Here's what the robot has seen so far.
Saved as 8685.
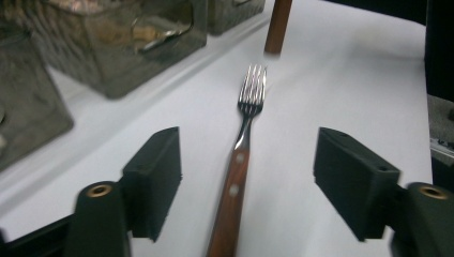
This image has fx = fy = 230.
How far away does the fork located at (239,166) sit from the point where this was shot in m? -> 0.165
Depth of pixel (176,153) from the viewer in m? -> 0.094
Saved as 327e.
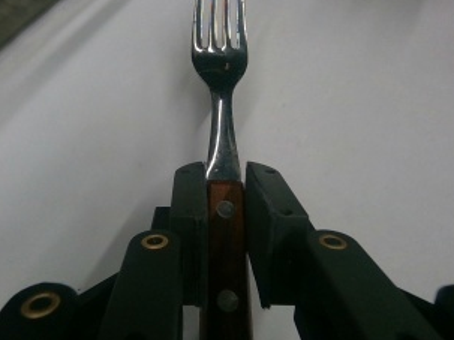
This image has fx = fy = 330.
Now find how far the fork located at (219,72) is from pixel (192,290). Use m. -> 0.076
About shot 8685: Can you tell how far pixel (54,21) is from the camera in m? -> 0.181
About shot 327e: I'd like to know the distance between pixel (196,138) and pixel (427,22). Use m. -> 0.161
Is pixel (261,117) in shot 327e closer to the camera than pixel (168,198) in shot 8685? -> no
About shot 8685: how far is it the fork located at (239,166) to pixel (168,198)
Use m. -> 0.086
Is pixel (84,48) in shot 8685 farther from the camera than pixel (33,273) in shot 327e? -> yes
